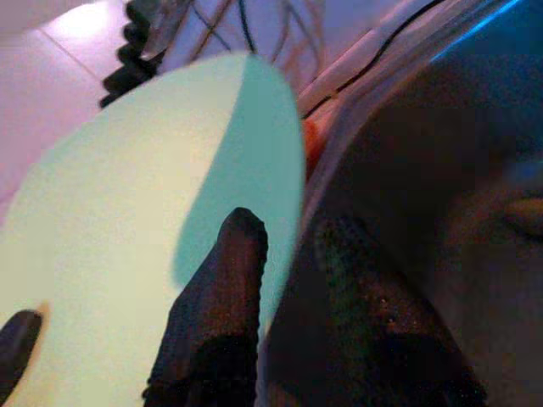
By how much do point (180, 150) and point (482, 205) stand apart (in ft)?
1.11

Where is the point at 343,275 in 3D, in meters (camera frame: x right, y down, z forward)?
(0.016, 0.018, 0.076)

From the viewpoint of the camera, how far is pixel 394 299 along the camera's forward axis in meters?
0.07

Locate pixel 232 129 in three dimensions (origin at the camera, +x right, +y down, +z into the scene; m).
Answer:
(-0.022, -0.037, 0.184)

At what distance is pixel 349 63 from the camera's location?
464 millimetres

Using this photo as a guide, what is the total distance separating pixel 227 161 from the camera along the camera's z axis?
0.18m

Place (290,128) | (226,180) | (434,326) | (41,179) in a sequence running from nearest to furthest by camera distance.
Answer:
(434,326) → (290,128) → (226,180) → (41,179)

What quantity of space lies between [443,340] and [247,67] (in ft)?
0.52

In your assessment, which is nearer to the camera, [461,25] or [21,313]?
[21,313]

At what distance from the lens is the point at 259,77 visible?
0.17 m

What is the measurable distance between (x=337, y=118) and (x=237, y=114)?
25.6 centimetres

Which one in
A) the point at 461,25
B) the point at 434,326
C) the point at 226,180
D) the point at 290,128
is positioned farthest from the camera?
the point at 461,25

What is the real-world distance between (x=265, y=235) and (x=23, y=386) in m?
0.18

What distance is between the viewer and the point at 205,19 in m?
0.49

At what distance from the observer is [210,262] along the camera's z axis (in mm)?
72

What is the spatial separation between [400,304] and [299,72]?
500 mm

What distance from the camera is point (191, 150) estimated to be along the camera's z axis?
0.654 feet

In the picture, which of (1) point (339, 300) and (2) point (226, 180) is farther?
(2) point (226, 180)

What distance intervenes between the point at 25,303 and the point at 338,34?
450 millimetres

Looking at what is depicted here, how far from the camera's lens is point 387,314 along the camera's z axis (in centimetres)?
6.3

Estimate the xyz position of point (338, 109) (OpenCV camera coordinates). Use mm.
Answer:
(88, -116, 450)

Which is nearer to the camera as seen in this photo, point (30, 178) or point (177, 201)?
point (177, 201)

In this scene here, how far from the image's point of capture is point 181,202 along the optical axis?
0.625ft
